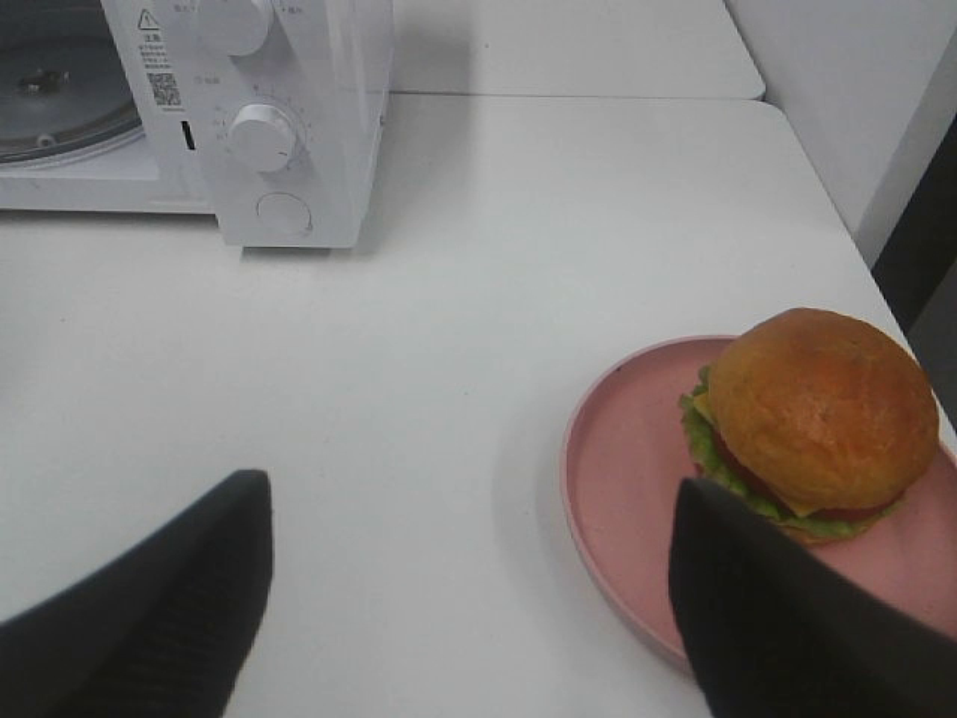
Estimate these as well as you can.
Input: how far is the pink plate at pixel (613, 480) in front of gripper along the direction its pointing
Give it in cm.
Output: 23.3 cm
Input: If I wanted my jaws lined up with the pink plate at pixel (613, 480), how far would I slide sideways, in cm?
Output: 7.5 cm to the right
